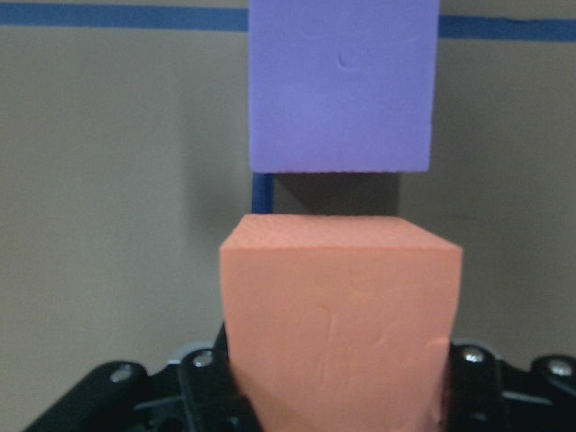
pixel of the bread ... No bread in this image.
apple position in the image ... Not in this picture.
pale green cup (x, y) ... Not found.
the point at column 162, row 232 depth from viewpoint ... 210 mm.
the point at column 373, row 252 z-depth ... 107 mm.
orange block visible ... Yes.
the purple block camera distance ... 136 mm.
